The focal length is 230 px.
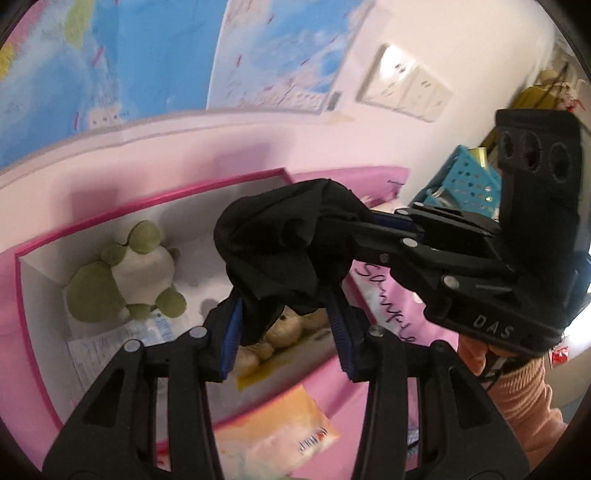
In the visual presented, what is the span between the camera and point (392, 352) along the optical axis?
0.203 feet

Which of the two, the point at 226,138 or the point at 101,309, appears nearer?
the point at 101,309

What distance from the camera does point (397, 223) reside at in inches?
4.25

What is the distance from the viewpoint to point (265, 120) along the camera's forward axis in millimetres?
211

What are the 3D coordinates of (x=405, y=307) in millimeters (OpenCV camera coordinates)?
(183, 113, 300)

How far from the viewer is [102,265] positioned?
15.2 centimetres

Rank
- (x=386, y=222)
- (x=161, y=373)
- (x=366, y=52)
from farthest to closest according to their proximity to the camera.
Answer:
(x=366, y=52), (x=386, y=222), (x=161, y=373)

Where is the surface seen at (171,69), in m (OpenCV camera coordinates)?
(-0.084, -0.121, 0.120)

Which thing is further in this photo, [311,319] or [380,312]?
[380,312]

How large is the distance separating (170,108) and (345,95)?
0.619 ft

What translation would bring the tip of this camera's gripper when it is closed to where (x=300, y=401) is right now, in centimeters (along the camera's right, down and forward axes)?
(1.2, 10.8, 2.3)

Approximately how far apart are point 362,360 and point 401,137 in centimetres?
40.8

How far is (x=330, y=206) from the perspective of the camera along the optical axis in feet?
0.345

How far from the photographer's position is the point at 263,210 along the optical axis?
9.4 cm

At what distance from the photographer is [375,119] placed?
0.283 metres

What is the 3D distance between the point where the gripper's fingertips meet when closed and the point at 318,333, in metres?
0.090

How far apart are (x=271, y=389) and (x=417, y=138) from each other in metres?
0.482

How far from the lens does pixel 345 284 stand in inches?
7.52

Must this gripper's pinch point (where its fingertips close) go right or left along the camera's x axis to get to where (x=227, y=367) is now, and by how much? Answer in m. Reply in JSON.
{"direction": "left", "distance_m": 0.021}

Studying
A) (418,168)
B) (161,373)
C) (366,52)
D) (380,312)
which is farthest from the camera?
(418,168)

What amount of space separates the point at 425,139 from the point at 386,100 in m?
0.228

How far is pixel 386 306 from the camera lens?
290mm

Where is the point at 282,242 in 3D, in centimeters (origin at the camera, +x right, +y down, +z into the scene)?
(-0.1, 0.4, 9.2)

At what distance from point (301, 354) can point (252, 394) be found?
0.173 feet

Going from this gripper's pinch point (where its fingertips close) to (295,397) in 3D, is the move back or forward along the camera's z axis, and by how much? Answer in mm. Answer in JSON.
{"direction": "forward", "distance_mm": 25}

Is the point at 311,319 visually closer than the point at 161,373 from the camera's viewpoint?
No

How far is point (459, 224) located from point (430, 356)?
0.279 ft
